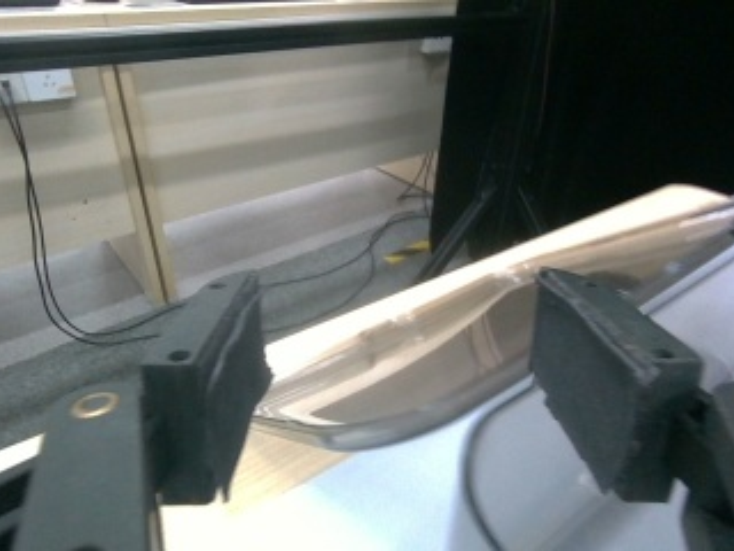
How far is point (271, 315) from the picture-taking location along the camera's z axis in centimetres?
144.8

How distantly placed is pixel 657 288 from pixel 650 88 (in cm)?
129.3

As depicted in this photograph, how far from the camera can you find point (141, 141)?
1141 mm

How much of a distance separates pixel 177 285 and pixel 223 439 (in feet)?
4.977

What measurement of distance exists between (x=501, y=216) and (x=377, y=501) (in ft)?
4.400

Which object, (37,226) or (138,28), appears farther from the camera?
(37,226)

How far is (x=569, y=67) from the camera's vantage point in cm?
126.0

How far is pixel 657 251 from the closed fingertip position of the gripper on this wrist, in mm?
111

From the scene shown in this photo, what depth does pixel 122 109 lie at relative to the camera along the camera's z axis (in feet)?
3.542

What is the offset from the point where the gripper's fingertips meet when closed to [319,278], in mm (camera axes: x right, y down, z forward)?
(-160, 4, 1498)

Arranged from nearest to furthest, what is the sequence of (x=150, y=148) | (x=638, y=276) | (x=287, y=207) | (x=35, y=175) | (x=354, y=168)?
1. (x=638, y=276)
2. (x=35, y=175)
3. (x=150, y=148)
4. (x=354, y=168)
5. (x=287, y=207)

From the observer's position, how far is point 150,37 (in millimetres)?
742

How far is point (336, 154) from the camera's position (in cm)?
150.2

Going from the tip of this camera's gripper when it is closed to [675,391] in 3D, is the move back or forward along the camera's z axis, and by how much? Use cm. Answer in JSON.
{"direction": "back", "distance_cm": 4.5}

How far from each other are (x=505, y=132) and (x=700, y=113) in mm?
428

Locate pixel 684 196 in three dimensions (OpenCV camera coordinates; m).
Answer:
(0.316, -0.079, 0.504)

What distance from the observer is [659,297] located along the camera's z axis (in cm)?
14.1

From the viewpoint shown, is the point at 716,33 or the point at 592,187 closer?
the point at 716,33

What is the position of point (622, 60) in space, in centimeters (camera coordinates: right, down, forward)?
(62.2, -52.3, 123.0)

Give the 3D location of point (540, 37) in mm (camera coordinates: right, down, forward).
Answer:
(404, -556, 1176)

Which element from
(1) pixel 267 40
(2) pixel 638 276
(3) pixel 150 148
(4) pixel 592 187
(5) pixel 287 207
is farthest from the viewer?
(5) pixel 287 207

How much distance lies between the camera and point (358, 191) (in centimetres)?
212.1

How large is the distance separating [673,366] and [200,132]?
129.3 cm

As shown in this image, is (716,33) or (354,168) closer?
(716,33)

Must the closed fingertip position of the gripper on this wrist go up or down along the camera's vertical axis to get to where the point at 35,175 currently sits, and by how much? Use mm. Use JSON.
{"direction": "up", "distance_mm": 218}

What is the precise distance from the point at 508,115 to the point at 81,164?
1.034 metres

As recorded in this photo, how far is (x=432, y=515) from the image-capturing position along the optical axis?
180 mm
